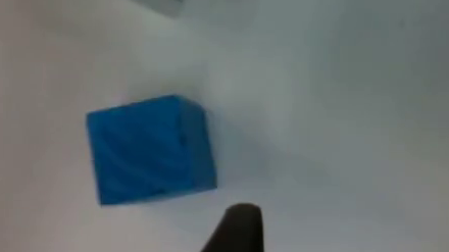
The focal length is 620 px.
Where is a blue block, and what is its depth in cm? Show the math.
Pixel: (151, 149)
Edges: (92, 158), (208, 139)
Apparent size = √((208 − 92)² + (158 − 139)²) = 118 px
Actual size ≈ 6.4 cm
Depth = focal length × actual size / apparent size = 620 × 6.4 / 118 = 33.6 cm
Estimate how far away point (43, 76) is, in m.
0.383
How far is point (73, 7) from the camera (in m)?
0.391
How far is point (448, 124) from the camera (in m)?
0.346
